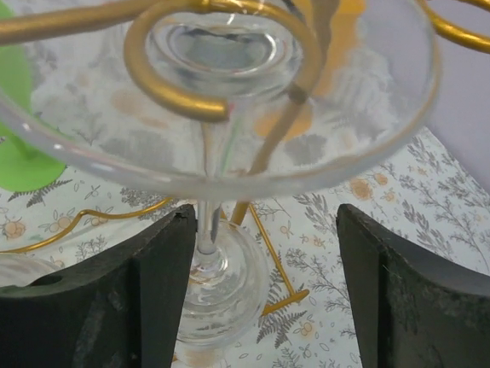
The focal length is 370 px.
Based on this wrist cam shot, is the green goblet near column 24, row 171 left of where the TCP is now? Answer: Yes.
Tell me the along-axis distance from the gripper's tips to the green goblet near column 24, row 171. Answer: Around 16.3cm.
